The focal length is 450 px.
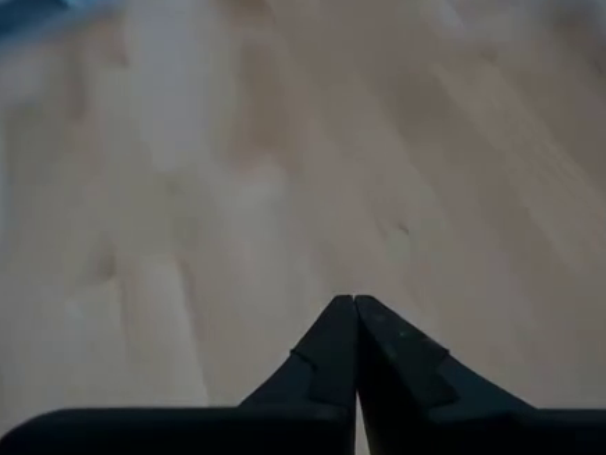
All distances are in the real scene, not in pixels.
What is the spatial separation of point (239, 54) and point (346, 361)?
35.6 cm

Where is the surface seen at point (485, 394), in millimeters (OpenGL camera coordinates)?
(25, -23, -60)

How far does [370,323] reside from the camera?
87 mm

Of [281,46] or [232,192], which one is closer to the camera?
[232,192]

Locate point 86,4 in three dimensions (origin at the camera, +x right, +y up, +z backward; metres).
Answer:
(-0.211, 0.217, -0.448)

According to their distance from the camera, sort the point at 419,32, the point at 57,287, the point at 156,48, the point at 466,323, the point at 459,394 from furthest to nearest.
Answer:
the point at 156,48 > the point at 419,32 > the point at 57,287 > the point at 466,323 > the point at 459,394

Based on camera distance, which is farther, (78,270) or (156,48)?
(156,48)

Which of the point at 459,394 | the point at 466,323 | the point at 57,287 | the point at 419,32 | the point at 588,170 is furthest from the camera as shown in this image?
the point at 419,32

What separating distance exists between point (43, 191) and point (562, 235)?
0.372 m

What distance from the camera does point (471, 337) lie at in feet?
0.799

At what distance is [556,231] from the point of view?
0.259m

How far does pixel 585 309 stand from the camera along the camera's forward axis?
23.7 cm

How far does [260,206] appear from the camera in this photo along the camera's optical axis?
0.311 m

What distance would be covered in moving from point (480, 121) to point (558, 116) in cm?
4.9

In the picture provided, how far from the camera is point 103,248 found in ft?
1.061

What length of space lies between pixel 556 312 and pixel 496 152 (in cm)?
10.8

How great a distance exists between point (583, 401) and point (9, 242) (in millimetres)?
391

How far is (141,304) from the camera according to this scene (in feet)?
0.974

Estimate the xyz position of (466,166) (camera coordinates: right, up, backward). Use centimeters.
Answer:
(10.6, 4.0, -29.0)

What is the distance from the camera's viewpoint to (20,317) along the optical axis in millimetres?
312

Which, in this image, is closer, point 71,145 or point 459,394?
point 459,394

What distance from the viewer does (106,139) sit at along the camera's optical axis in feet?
1.217

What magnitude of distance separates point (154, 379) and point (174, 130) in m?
0.190
